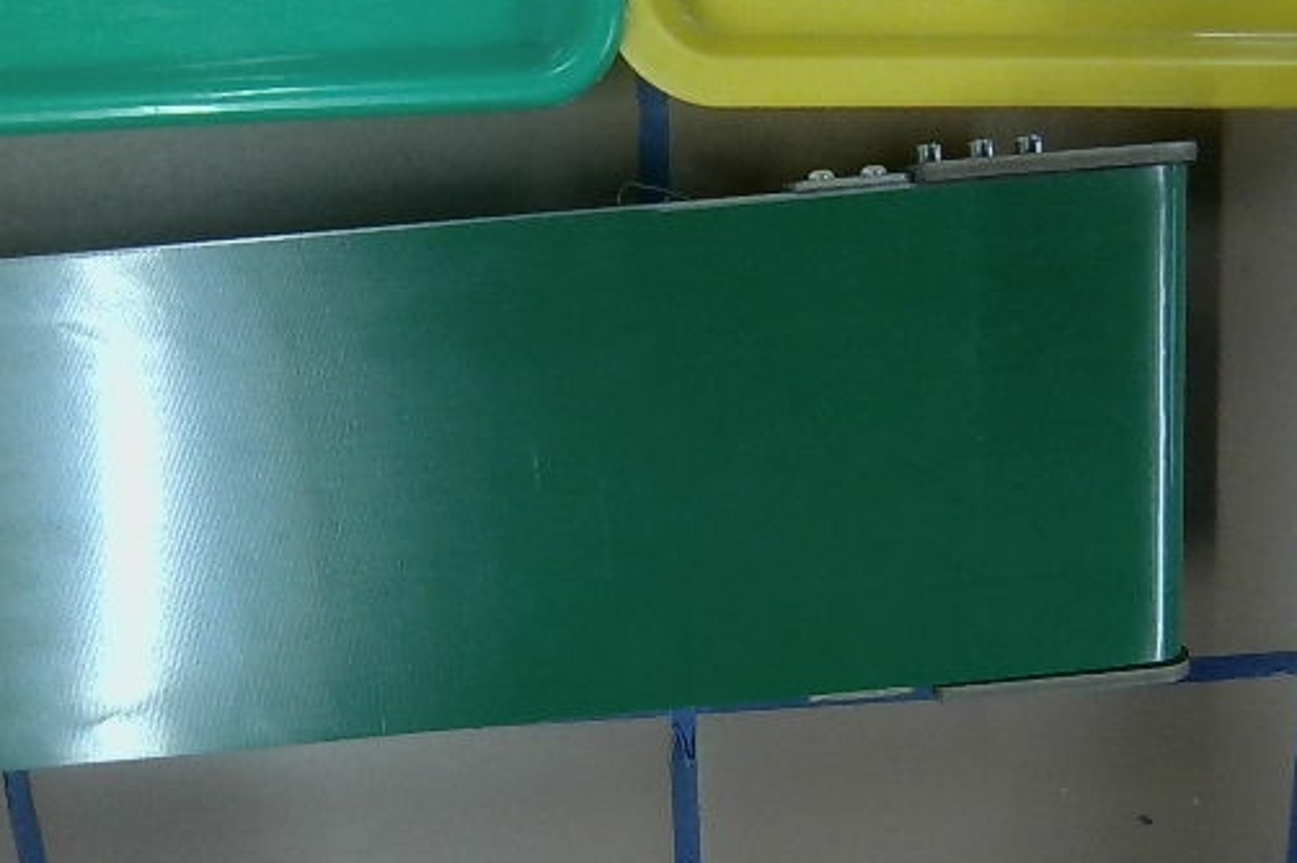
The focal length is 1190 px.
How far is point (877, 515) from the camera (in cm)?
35.7
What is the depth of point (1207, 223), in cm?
40.7
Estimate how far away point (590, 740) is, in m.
0.445
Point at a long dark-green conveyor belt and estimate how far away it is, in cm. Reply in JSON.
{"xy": [786, 445], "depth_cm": 35.1}
